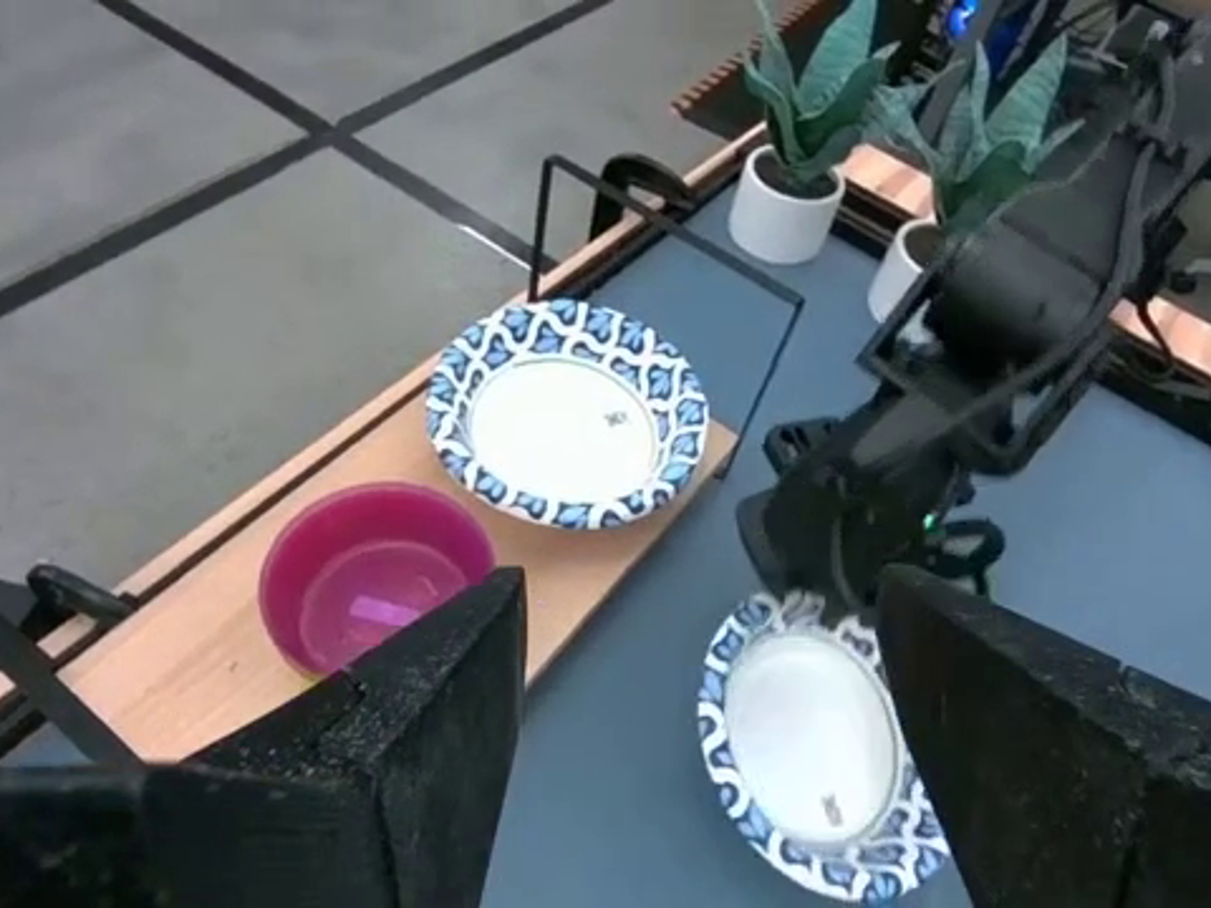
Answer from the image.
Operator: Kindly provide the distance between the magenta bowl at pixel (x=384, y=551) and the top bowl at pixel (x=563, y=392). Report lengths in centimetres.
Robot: 18.0 centimetres.
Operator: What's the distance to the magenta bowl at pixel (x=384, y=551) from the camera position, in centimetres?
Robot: 46.3 centimetres.
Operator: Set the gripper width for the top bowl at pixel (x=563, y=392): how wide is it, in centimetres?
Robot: 18.3 centimetres.
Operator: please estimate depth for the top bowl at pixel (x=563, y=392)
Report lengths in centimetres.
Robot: 58.0 centimetres.
